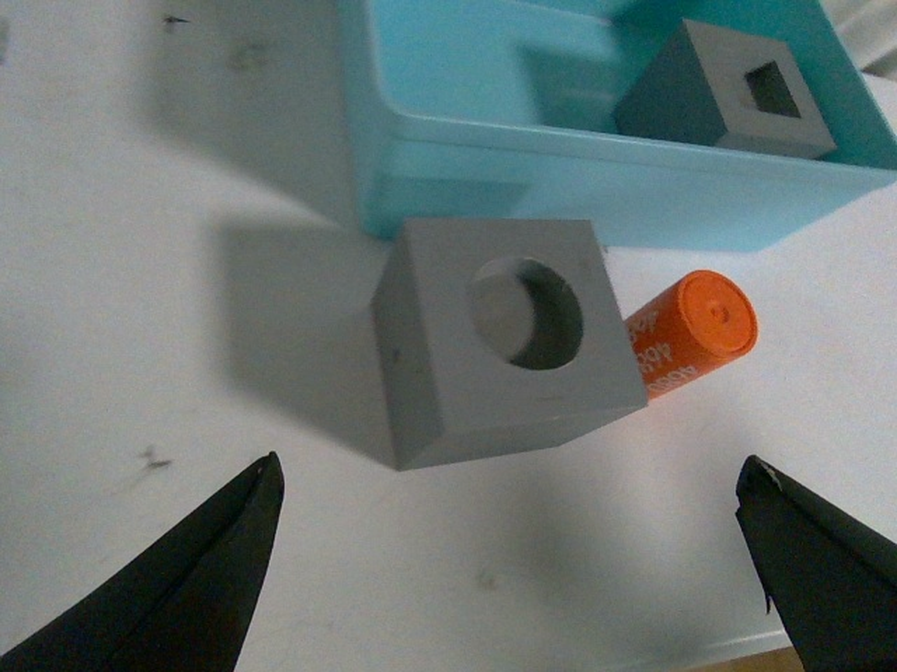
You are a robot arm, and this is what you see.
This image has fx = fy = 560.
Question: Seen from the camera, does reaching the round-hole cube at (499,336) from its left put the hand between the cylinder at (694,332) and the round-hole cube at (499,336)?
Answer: no

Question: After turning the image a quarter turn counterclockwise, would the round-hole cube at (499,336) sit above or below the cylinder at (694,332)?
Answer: below

